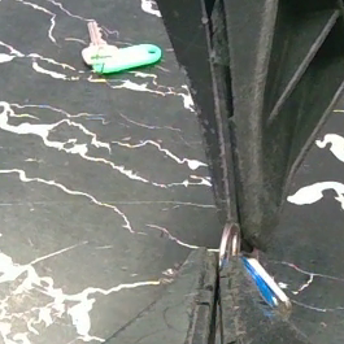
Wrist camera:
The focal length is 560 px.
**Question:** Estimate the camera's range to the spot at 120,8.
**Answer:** around 44.1cm

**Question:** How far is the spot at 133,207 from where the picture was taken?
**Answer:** around 31.6cm

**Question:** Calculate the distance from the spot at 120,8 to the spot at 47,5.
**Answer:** around 5.5cm

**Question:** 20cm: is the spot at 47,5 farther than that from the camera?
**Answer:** yes

